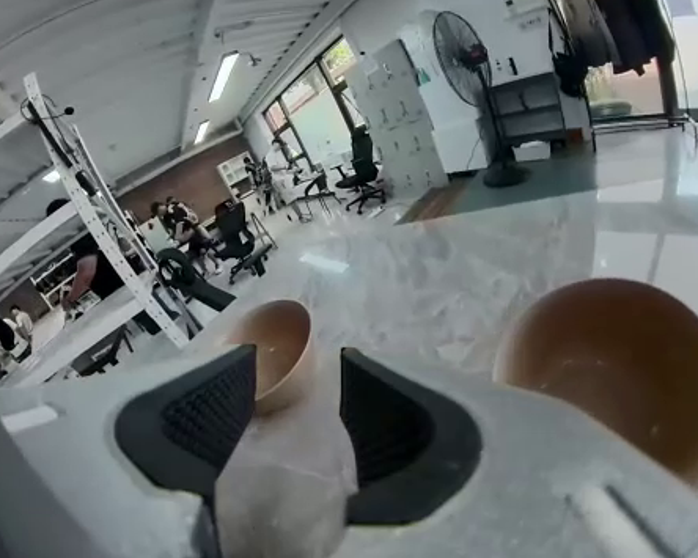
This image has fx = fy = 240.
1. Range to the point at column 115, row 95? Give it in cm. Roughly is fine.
134 centimeters
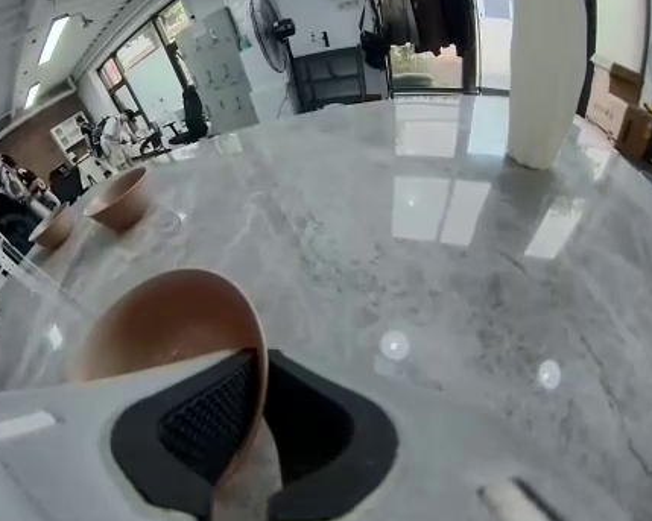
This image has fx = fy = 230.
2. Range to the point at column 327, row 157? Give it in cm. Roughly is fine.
28 centimeters
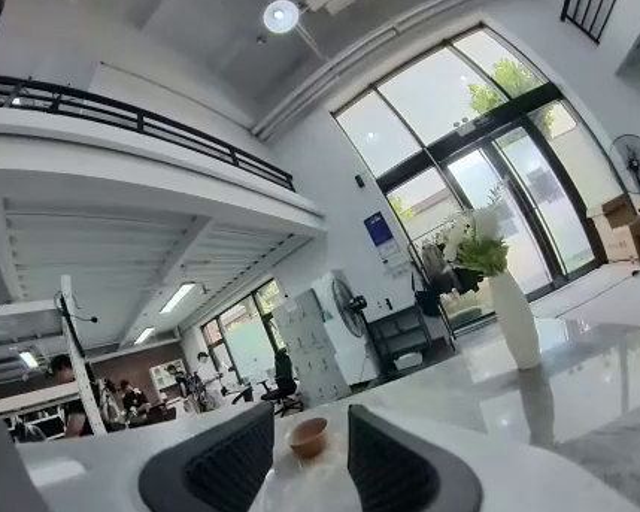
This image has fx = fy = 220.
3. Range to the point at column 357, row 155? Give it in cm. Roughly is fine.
367 centimeters
